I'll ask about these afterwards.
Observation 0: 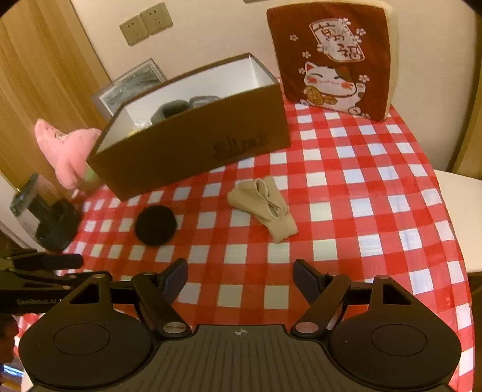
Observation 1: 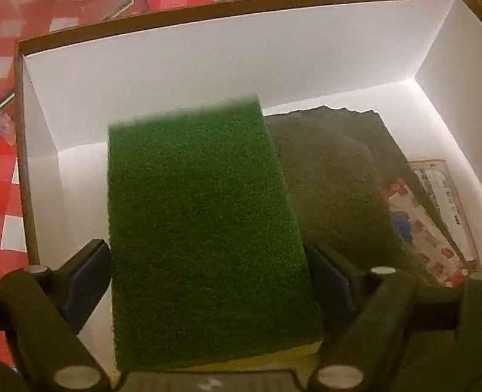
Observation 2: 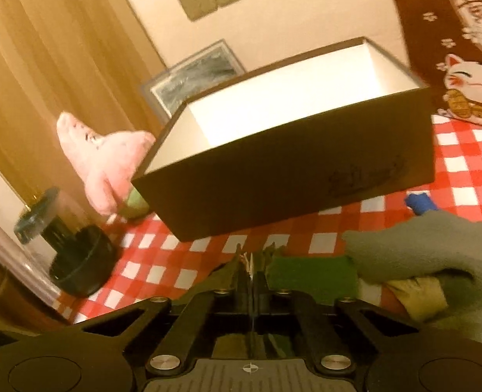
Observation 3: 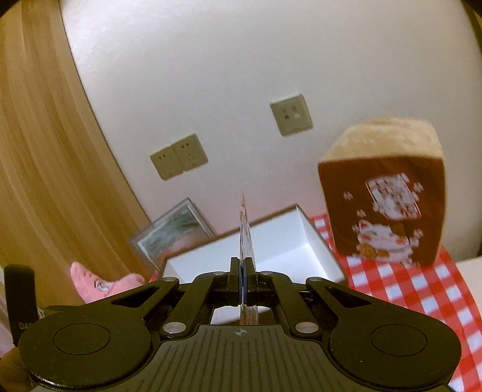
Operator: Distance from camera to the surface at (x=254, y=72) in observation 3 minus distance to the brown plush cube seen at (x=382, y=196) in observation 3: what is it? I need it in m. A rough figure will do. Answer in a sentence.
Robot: Taking the brown plush cube seen at (x=382, y=196) in observation 3 as the reference, the surface at (x=254, y=72) in observation 3 is farther away by 0.16 m.
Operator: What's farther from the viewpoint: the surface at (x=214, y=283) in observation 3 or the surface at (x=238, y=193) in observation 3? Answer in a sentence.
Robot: Of the surface at (x=214, y=283) in observation 3 and the surface at (x=238, y=193) in observation 3, the one sitting further away is the surface at (x=238, y=193) in observation 3.
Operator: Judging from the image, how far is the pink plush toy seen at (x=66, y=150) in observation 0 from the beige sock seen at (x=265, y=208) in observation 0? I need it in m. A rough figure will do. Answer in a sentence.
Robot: The vector from the pink plush toy seen at (x=66, y=150) in observation 0 to the beige sock seen at (x=265, y=208) in observation 0 has a length of 0.46 m.
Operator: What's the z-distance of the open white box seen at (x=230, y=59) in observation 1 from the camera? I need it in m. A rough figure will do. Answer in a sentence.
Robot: The camera depth at the open white box seen at (x=230, y=59) in observation 1 is 0.30 m.
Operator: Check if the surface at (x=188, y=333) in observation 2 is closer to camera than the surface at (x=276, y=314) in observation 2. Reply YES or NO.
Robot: YES
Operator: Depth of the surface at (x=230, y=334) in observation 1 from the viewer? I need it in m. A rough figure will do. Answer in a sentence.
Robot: The surface at (x=230, y=334) in observation 1 is at a depth of 0.12 m.
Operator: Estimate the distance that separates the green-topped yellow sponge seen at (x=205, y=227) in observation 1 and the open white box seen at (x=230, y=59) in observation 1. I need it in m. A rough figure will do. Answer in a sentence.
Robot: The green-topped yellow sponge seen at (x=205, y=227) in observation 1 and the open white box seen at (x=230, y=59) in observation 1 sit about 0.19 m from each other.
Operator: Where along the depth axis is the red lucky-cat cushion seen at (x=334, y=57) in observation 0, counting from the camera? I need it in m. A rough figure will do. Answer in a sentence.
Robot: The distance from the camera to the red lucky-cat cushion seen at (x=334, y=57) in observation 0 is 0.31 m.
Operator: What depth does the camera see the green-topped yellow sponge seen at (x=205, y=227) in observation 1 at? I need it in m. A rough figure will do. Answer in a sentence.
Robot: The green-topped yellow sponge seen at (x=205, y=227) in observation 1 lies at roughly 0.13 m from the camera.
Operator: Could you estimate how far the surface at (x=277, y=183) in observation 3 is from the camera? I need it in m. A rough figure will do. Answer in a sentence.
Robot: The estimated depth of the surface at (x=277, y=183) in observation 3 from the camera is 0.61 m.
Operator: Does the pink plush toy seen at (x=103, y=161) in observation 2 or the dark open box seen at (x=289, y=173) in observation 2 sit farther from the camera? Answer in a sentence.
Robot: Checking the pink plush toy seen at (x=103, y=161) in observation 2 against the dark open box seen at (x=289, y=173) in observation 2, the farther from the camera turns out to be the pink plush toy.
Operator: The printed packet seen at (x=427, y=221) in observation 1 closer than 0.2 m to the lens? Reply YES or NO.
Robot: NO
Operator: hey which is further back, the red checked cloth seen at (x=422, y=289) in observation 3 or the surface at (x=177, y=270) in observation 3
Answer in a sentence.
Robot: Between the red checked cloth seen at (x=422, y=289) in observation 3 and the surface at (x=177, y=270) in observation 3, the more distant from the lens is the surface at (x=177, y=270) in observation 3.
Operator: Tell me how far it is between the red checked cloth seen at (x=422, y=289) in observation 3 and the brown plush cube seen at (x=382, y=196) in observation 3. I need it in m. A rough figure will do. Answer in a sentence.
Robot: The distance of the red checked cloth seen at (x=422, y=289) in observation 3 from the brown plush cube seen at (x=382, y=196) in observation 3 is about 0.19 m.
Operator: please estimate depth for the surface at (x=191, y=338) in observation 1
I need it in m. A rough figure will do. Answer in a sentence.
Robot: The range from the camera to the surface at (x=191, y=338) in observation 1 is 0.12 m.
